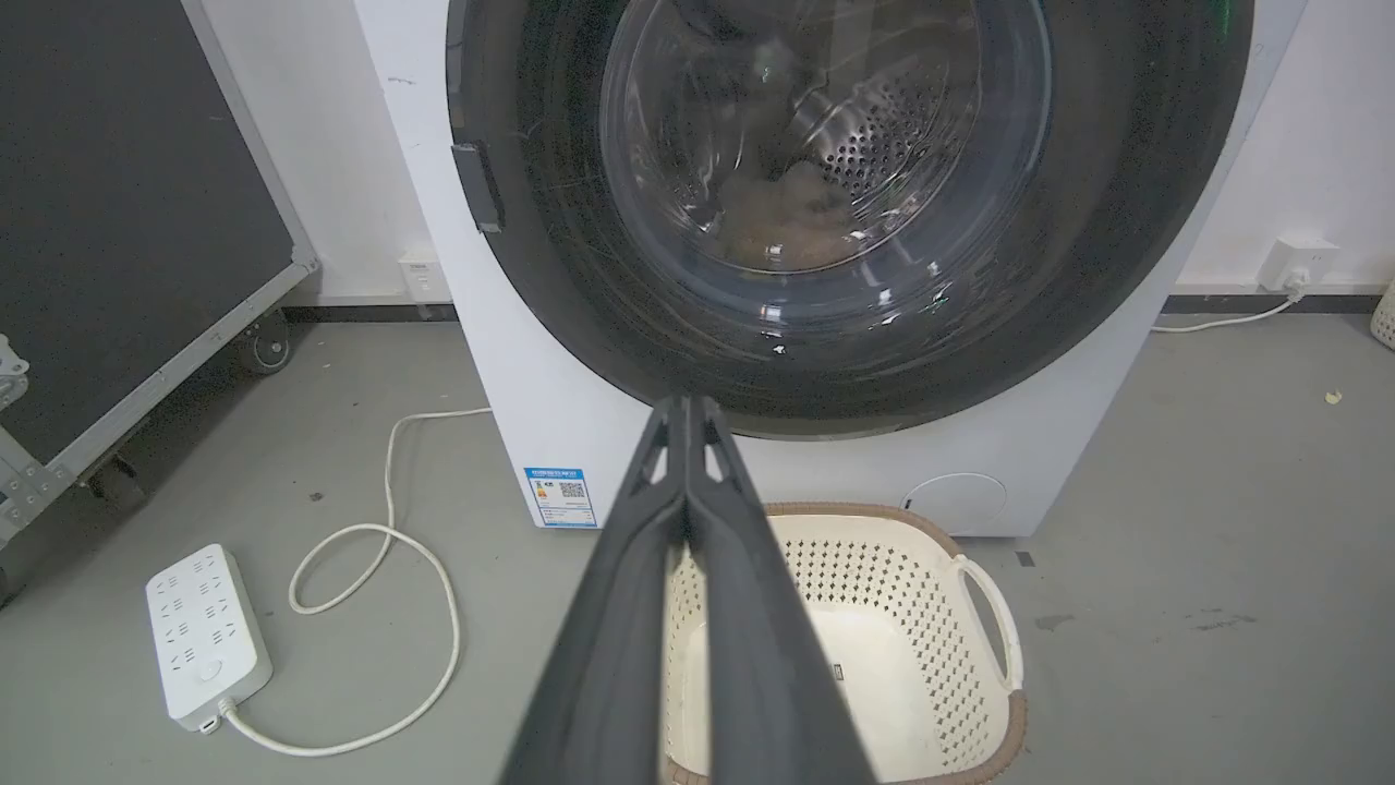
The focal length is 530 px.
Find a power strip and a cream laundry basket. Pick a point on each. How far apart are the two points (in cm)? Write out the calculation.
Power strip: pixel (210, 650), depth ≈ 57.3 cm
Cream laundry basket: pixel (878, 568), depth ≈ 55.7 cm
Offset in the image plane ≈ 74.9 cm
Depth offset = 57.3 − 55.7 = 1.6 cm
Distance = √(offset in the image plane² + depth offset²) = √(74.9² + 1.6²) = 74.9 cm
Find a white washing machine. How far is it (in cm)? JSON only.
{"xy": [831, 210], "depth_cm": 43.7}
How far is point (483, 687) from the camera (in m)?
0.555
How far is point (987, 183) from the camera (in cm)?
39.6
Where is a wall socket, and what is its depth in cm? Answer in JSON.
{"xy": [423, 276], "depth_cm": 108.2}
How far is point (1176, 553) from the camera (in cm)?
62.9
